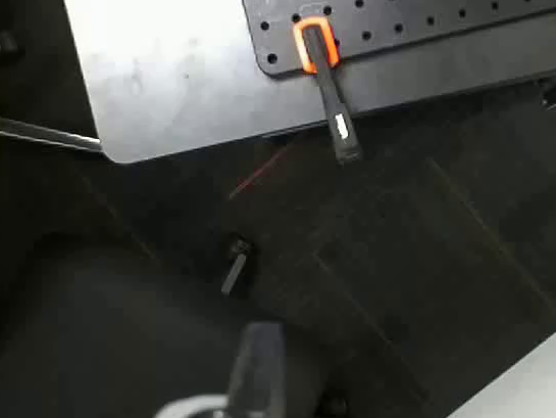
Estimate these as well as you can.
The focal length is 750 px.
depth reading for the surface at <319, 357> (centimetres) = 109.6
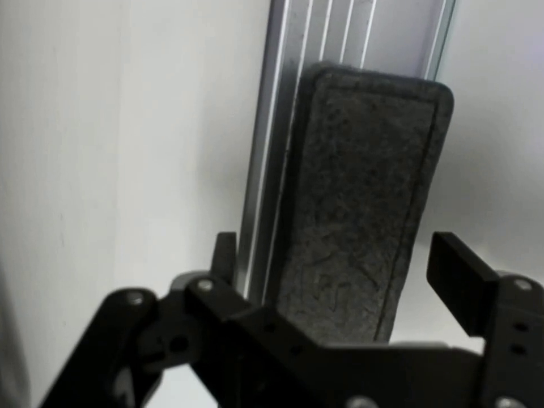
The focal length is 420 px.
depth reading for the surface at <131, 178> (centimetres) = 37.6
